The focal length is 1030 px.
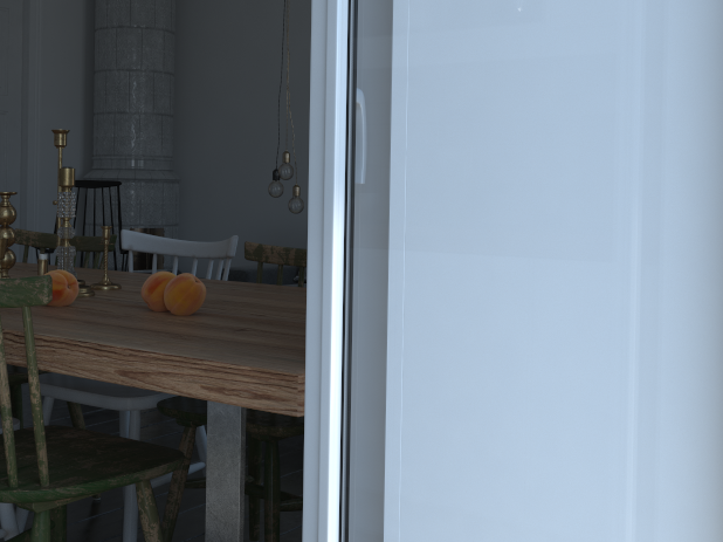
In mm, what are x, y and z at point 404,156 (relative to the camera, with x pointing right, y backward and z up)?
(683, -16602, 1853)

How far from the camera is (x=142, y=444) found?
2.14 m

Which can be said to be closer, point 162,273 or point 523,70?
point 162,273

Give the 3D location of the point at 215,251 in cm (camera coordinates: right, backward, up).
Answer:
(-43, -299, 6)

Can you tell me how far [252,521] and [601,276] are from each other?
14.7 m

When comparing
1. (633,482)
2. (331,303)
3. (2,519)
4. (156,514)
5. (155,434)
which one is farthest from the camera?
(633,482)

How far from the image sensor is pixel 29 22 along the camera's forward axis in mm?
7189

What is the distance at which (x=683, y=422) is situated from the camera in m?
16.7

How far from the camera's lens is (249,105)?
7495 millimetres

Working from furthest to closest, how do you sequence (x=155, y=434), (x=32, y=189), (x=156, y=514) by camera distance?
(x=32, y=189), (x=155, y=434), (x=156, y=514)

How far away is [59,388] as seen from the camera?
8.89 ft

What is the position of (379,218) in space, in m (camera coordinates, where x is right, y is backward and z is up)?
(0.28, -16.55, 0.85)

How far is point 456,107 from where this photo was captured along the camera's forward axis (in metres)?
16.7

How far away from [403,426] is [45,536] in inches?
574

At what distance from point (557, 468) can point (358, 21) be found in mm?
7670

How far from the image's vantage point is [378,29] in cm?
1636

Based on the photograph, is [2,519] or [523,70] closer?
[2,519]

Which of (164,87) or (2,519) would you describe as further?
(164,87)

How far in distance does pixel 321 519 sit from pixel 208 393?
335mm

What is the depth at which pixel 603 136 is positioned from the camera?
1695cm

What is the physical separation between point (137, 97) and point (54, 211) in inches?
41.8

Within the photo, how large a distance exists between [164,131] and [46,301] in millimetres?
6040

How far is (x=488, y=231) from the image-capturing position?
16.9 m
